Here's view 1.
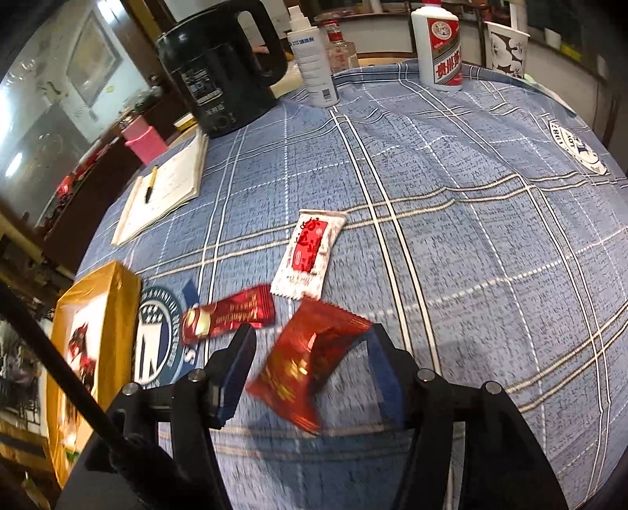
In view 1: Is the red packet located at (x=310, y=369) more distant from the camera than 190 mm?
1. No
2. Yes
1
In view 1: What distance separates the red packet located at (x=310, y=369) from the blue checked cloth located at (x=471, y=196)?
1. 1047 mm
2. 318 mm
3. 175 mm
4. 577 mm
3
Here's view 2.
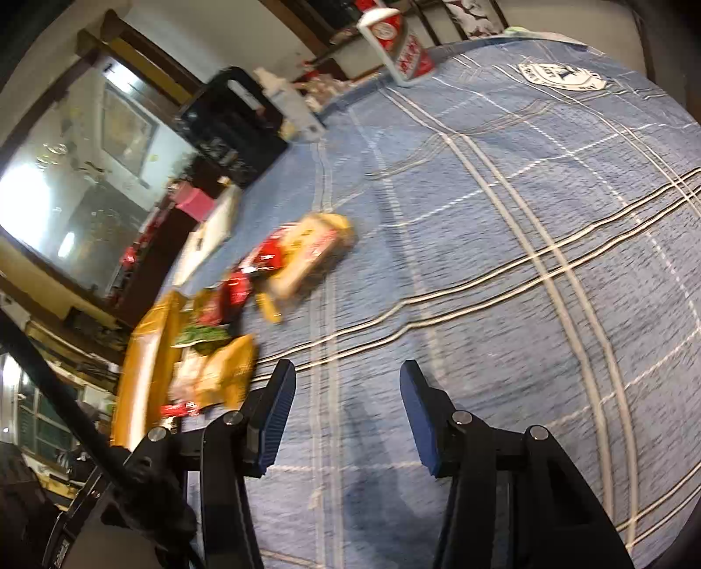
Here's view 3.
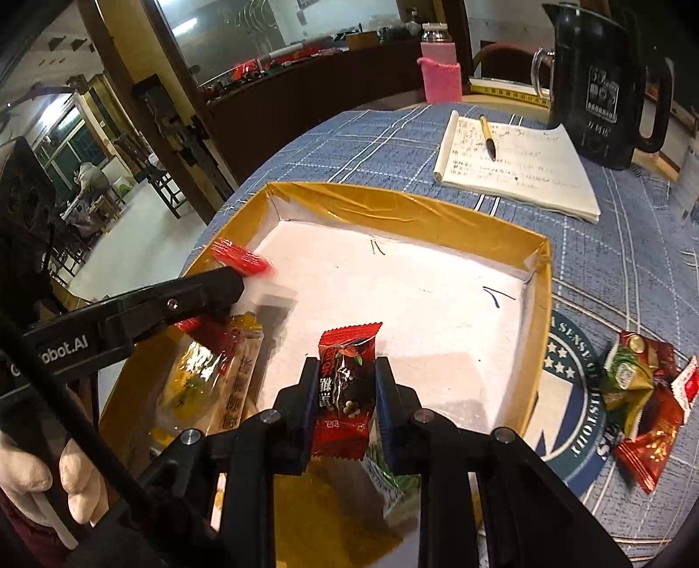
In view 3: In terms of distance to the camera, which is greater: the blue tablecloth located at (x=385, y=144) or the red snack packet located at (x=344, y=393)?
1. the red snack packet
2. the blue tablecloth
2
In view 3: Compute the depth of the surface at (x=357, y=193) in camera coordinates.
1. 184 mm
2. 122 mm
1
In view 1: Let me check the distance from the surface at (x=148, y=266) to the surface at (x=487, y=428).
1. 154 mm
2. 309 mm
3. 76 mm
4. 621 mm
2
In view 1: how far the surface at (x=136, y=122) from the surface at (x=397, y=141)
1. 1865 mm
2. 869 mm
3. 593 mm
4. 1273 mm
3
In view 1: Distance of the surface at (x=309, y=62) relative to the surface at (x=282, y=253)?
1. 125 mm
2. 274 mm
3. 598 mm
2
